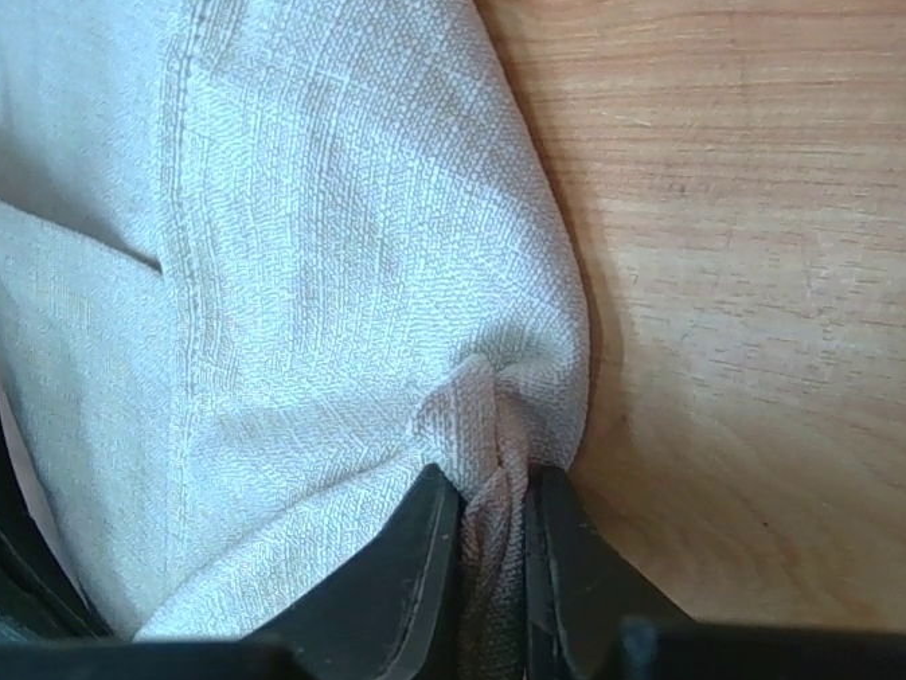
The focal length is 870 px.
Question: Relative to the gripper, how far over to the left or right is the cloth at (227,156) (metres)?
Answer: 0.056 to the left

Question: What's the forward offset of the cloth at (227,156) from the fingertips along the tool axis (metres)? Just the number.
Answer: 0.075

